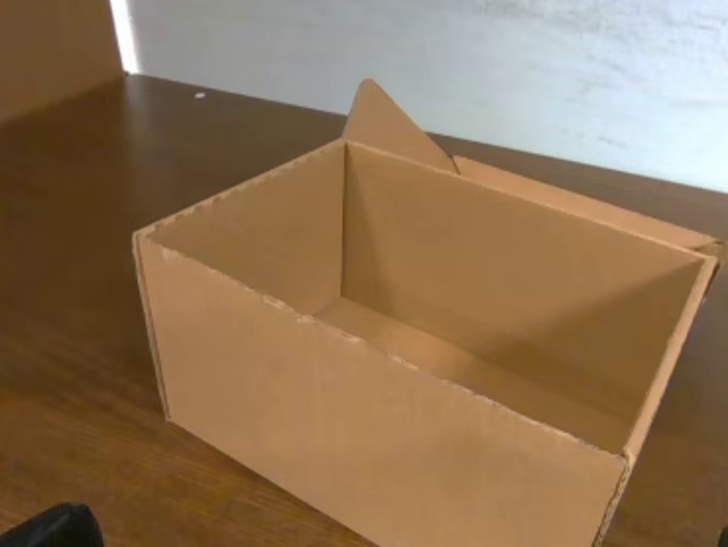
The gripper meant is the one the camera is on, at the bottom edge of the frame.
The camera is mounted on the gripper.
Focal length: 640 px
**Tell me how much farther the gripper must advance to line up with the box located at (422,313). Report lengths in centimeters. Roughly is fine.**
25 cm forward.

